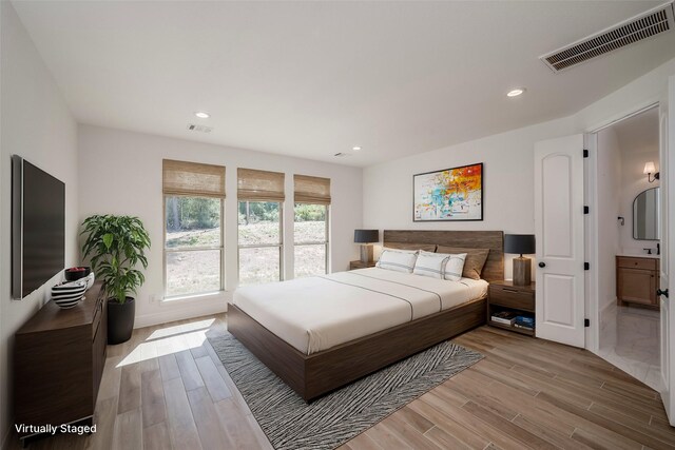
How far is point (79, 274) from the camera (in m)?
2.520
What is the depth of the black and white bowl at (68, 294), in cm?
212.5
